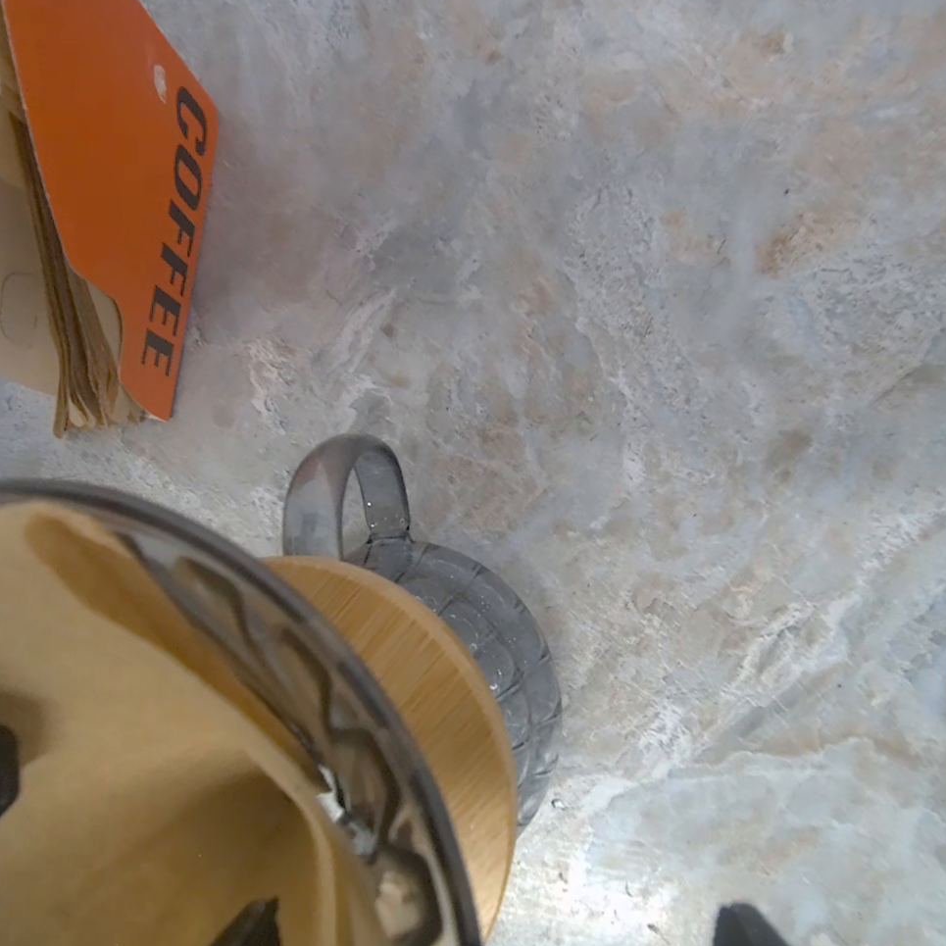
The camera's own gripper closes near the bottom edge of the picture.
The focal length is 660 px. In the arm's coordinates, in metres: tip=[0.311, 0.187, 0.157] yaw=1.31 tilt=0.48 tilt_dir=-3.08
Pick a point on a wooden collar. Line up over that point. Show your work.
Wooden collar: at (422, 639)
Spot straight below the gripper: (491, 940)
Offset right in the picture ≈ -0.020 m
Offset up in the picture ≈ 0.036 m
Picture right, in the arm's axes = (cos(yaw), sin(yaw)) = (cos(1.31), sin(1.31)) = (0.258, 0.966)
Picture up, in the arm's axes = (-sin(yaw), cos(yaw)) = (-0.966, 0.258)
Move = offset right × picture right + offset up × picture up = -0.020 × (0.258, 0.966) + 0.036 × (-0.966, 0.258) = (-0.040, -0.010) m
Target = tip + move = (0.311, 0.187) + (-0.040, -0.010) = (0.271, 0.177) m
Length of the move = √((-0.040)² + (-0.010)²) = 0.041 m
Lined up to begin with (within 0.02 m)? 0.041 ≥ 0.02, so no
